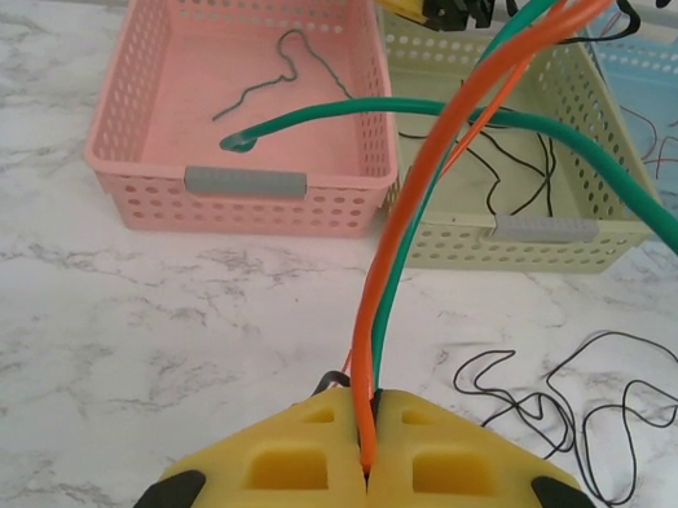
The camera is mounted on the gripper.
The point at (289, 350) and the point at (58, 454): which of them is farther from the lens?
the point at (289, 350)
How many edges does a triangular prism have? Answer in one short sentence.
A triangular prism has nine edges.
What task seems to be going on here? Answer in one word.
Sorting
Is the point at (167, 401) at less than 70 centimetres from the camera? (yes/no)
yes
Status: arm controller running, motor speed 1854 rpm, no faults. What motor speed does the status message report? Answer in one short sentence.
The reported motor speed is 1854 rpm.
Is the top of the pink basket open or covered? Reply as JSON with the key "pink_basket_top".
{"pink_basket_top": "open"}
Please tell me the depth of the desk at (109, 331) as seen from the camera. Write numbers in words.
thirty-six centimetres
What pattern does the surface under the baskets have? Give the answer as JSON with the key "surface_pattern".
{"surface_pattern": "marble"}
